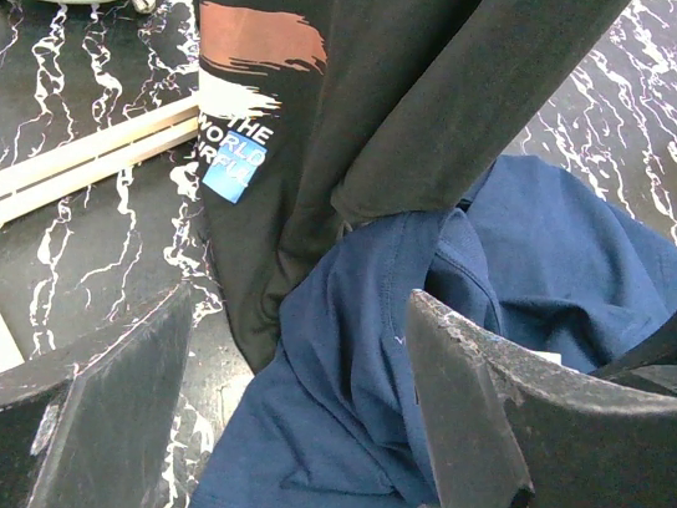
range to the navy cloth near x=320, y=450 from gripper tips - 21.3 centimeters
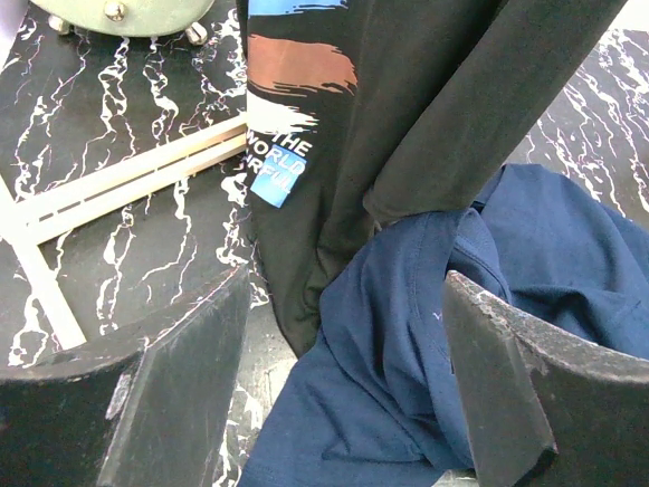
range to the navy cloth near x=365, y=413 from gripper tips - 22.0 centimeters
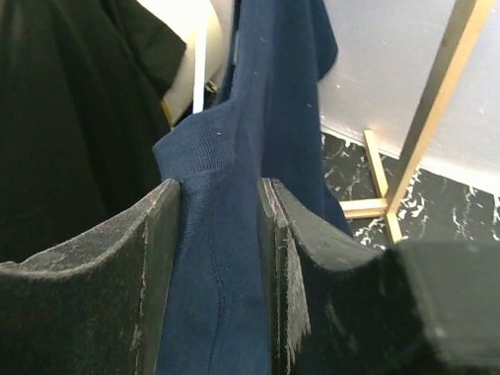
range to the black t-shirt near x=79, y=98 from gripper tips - 23.3 centimeters
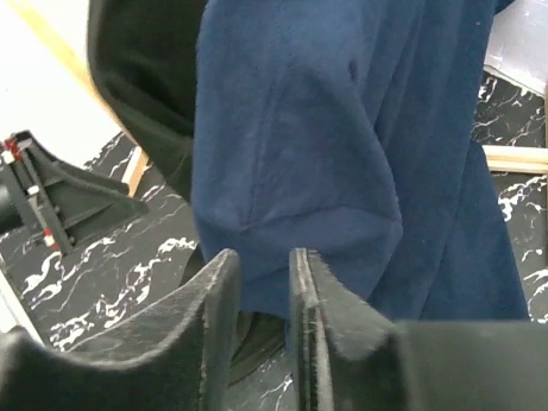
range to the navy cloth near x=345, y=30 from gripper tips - 14.2 centimeters
